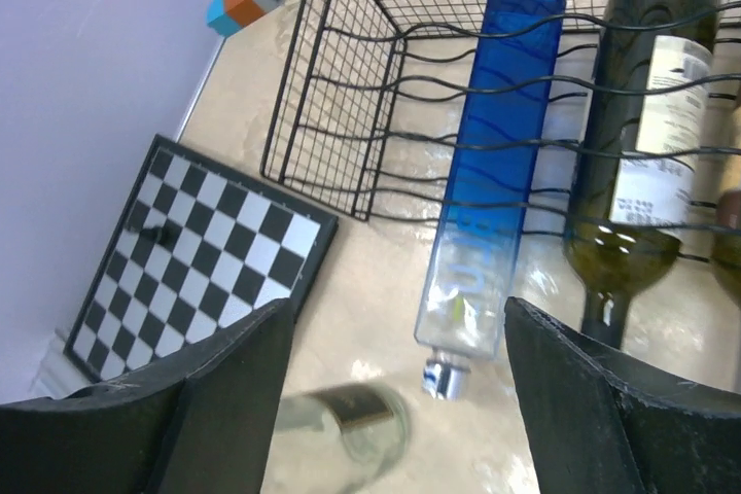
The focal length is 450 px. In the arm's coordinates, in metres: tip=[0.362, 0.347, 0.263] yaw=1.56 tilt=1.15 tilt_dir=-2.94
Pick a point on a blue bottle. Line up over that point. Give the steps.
Blue bottle: pixel (498, 170)
Spot straight below the gripper: (525, 363)
Gap right in the picture ≈ 0.006 m (measured parallel to the ground, though from here the point appears left of the landing spot)
Gap up in the picture ≈ 0.133 m
Picture right, in the arm's axes = (cos(yaw), sin(yaw)) = (cos(1.56), sin(1.56)) = (0.011, 1.000)
Picture up, in the arm's axes = (-sin(yaw), cos(yaw)) = (-1.000, 0.011)
Move = gap right × picture right + gap up × picture up = 0.006 × (0.011, 1.000) + 0.133 × (-1.000, 0.011) = (-0.133, 0.007) m
New position = tip + move = (0.362, 0.347) + (-0.133, 0.007) = (0.229, 0.354) m
Distance to move = √((-0.133)² + 0.007²) = 0.133 m
Lined up to begin with (within 0.02 m)? 0.133 ≥ 0.02, so no
